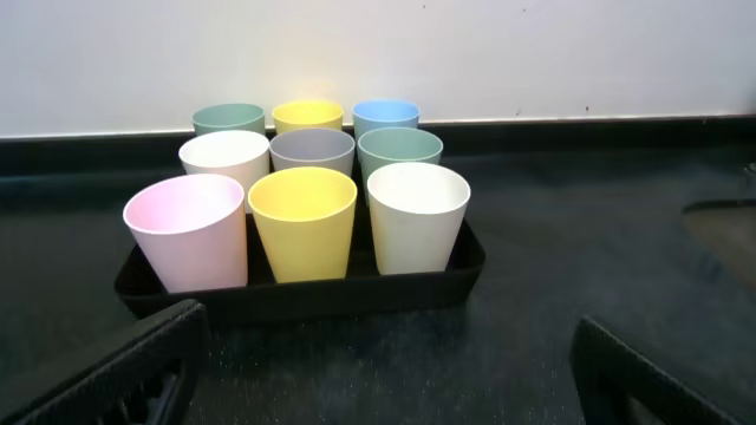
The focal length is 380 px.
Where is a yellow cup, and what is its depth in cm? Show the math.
Location: (305, 222)
Endpoints: (256, 228), (354, 220)
Span in pixels = √((354 − 256)² + (228 − 220)²) = 98 px
Physical span ≈ 7.0 cm
Distance = focal length × physical span ÷ span in pixels = 380 × 7.0 ÷ 98 = 27.1 cm
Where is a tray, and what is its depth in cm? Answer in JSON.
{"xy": [353, 294], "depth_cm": 28.7}
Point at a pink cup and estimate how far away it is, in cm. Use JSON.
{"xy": [189, 230], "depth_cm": 24.4}
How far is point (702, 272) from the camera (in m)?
0.358
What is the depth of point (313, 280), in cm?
27.4
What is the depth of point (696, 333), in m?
0.291
